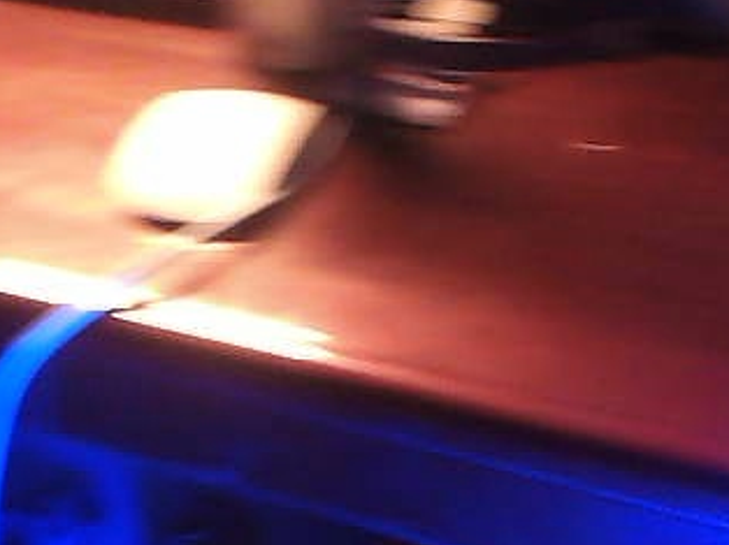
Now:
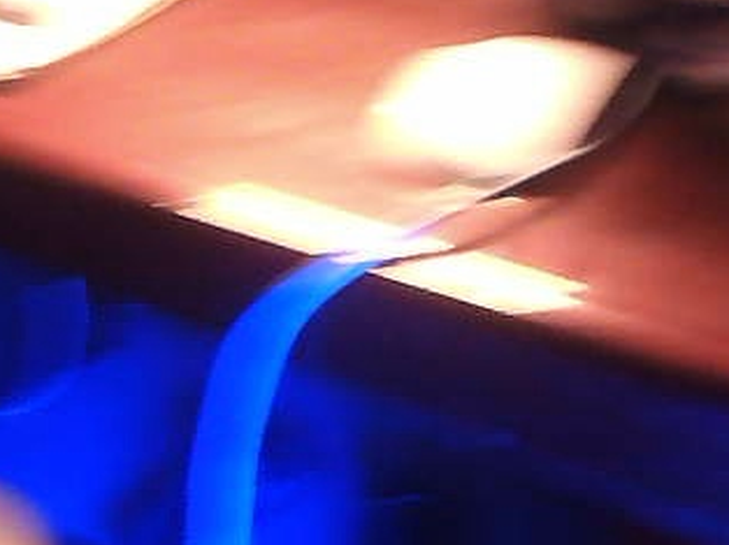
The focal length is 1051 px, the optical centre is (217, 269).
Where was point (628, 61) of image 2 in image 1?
[319, 108]
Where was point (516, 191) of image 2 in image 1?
[223, 237]
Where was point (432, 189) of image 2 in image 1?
[148, 238]
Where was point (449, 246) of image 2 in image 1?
[162, 295]
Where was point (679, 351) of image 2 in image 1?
[368, 373]
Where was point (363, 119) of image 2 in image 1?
[83, 174]
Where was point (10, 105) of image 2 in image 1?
out of view
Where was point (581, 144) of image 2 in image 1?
[281, 189]
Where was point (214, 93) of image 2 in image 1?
out of view
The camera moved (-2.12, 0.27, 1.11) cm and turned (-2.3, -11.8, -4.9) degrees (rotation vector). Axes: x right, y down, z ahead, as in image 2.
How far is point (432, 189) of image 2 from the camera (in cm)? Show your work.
Same point in image 1: (148, 238)
Lens distortion: small
With the camera's turn undone = (148, 238) rotated by (2.3, 11.8, 4.9) degrees = (370, 199)
Parallax in x = 370 - 432 = -62 px
Pixels from centre = 370 - 217 = 153 px
Depth = (focal length * move right - pixels from centre * move ahead) / parallax = (1051 * (-2.12) - 153 * 1.11) / (-62) = (-2228.12 - 169.83) / (-62) = -2397.95 / (-62) = 38.7 cm
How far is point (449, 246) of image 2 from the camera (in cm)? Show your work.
Same point in image 1: (162, 295)
Lens distortion: small
With the camera's turn undone = (162, 295) rotated by (2.3, 11.8, 4.9) degrees = (379, 257)
Parallax in x = 379 - 449 = -70 px
Pixels from centre = 379 - 217 = 162 px
Depth = (focal length * move right - pixels from centre * move ahead) / parallax = (1051 * (-2.12) - 162 * 1.11) / (-70) = (-2228.12 - 179.82) / (-70) = -2407.94 / (-70) = 34.4 cm
